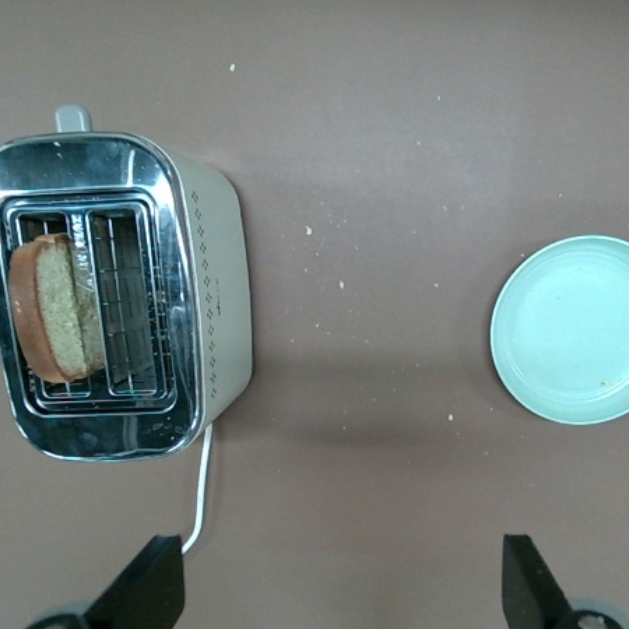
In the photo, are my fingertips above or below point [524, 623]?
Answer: Above
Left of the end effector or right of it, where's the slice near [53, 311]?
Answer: Left
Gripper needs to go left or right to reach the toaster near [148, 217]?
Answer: Left
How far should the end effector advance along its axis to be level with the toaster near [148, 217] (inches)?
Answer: 9.4 in
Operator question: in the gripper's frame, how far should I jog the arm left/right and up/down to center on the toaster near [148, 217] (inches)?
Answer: 6.2 in left, 5.2 in up
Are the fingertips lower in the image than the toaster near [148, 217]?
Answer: Yes
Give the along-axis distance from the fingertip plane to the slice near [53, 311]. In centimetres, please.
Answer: 21.3 cm
